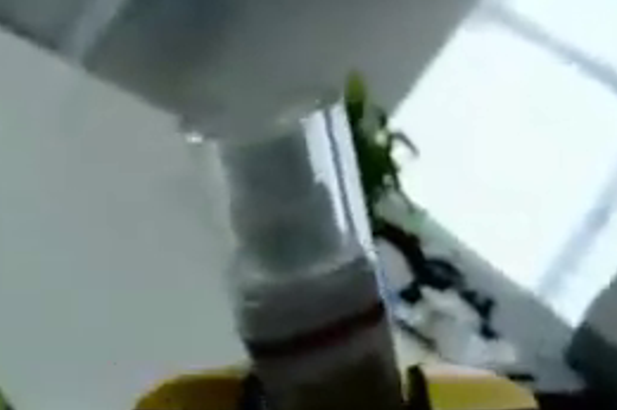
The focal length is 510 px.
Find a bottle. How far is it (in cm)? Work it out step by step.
Pixel: (312, 325)
Opposite edges: (245, 341), (385, 312)
Apparent span = sqrt((385 - 245)^2 + (341 - 312)^2) = 143 px
True span ≈ 2.6 cm
Depth = focal length * true span / apparent span = 510 * 2.6 / 143 = 9.3 cm
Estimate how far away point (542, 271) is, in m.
2.11
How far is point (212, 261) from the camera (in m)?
0.70
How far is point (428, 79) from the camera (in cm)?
249.4
